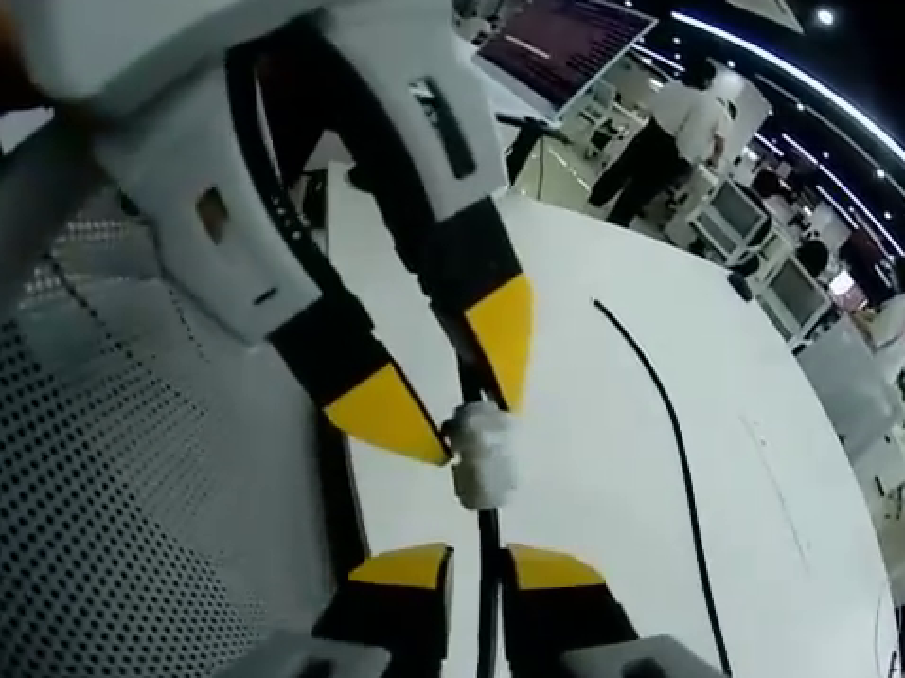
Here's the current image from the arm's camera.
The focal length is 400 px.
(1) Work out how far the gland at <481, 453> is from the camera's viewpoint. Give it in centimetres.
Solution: 10.8
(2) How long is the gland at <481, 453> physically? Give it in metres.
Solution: 0.031
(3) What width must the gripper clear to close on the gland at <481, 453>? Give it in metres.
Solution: 0.017
